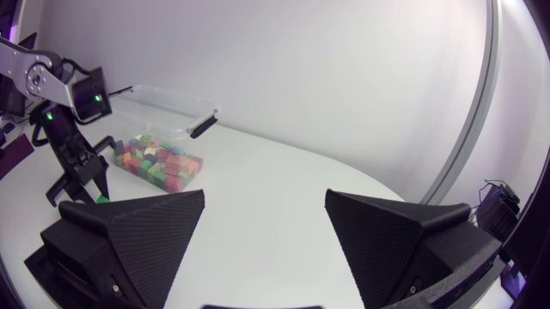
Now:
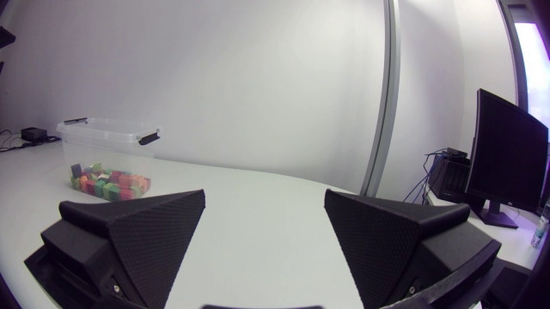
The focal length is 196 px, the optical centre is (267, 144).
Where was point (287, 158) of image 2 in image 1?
[355, 149]
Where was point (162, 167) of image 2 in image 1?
[219, 139]
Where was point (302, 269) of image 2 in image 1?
[336, 302]
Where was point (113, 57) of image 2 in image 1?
[169, 13]
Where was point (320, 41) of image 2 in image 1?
[414, 26]
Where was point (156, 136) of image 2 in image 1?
[213, 120]
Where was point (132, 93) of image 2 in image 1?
[191, 53]
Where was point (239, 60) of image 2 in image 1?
[321, 29]
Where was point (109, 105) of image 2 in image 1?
[164, 62]
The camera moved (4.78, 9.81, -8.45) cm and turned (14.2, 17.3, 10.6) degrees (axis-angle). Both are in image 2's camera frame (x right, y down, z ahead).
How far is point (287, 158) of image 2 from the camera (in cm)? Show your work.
In image 1: (355, 149)
Lens distortion: too large to triangulate
Estimated depth ≈ 84.5 cm
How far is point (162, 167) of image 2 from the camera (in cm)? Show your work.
In image 1: (219, 139)
Lens distortion: too large to triangulate
Estimated depth ≈ 64.8 cm
